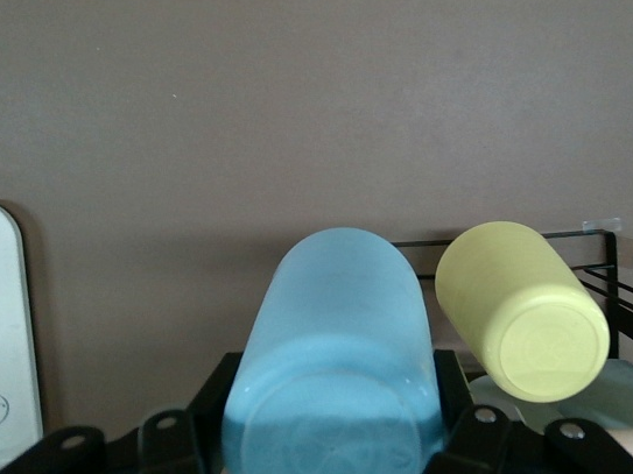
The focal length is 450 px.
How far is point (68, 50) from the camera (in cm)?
34.1
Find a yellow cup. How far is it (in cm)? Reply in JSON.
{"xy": [514, 302], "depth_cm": 19.6}
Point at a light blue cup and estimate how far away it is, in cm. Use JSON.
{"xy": [333, 395], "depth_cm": 11.2}
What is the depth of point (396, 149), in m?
0.349
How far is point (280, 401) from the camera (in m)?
0.111
